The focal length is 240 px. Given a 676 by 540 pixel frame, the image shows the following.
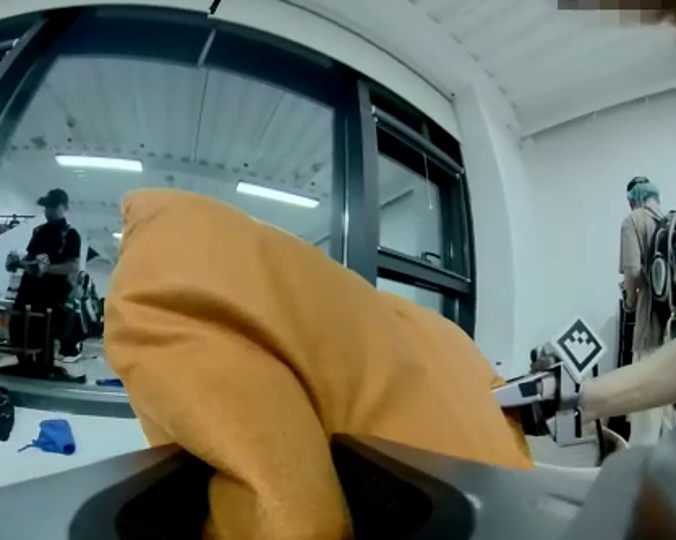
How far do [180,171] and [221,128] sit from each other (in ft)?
3.028

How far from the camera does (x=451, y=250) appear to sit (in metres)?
1.695

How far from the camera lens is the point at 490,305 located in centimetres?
145.5

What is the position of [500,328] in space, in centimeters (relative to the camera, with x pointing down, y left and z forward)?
(30.5, -98.2, 136.7)

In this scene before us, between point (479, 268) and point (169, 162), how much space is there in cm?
371.7

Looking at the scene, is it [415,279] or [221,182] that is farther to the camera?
[221,182]

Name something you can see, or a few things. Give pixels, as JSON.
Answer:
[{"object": "orange cloth", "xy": [255, 367]}]

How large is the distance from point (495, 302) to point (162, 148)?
3792 millimetres

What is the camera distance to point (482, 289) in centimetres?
152.1

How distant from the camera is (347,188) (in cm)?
120.8

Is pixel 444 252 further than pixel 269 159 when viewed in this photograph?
No

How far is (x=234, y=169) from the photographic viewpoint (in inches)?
128.97

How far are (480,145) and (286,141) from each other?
212.2cm

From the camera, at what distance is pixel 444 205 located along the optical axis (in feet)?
5.914

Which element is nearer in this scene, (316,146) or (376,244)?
(376,244)

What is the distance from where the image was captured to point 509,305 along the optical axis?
1.357m

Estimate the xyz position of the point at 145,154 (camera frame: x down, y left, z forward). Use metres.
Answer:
(-1.696, 2.440, 2.598)

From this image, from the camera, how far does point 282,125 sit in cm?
263.3
